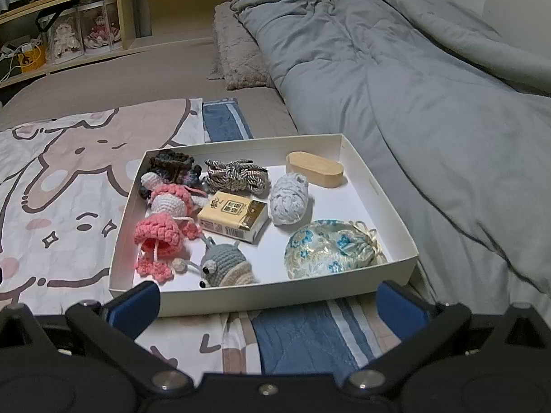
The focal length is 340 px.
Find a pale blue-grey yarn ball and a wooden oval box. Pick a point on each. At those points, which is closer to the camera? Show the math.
Pale blue-grey yarn ball: pixel (289, 199), depth: about 40.9 cm
Wooden oval box: pixel (315, 169), depth: about 49.3 cm
Depths: 40.9 < 49.3
Closer: pale blue-grey yarn ball
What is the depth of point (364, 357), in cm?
29.0
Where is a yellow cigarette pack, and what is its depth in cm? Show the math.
Pixel: (233, 221)
Opposite edges: (205, 205), (264, 224)
Apparent size = sqrt((264 - 205)^2 + (224 - 205)^2) = 62 px
Physical size: about 7.8 cm
Distance from the camera = focal length * physical size / apparent size = 340 * 7.8 / 62 = 42.8 cm
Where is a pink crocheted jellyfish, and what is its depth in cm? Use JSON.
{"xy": [158, 244], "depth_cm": 36.8}
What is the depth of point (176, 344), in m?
0.298
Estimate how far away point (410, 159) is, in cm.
40.4
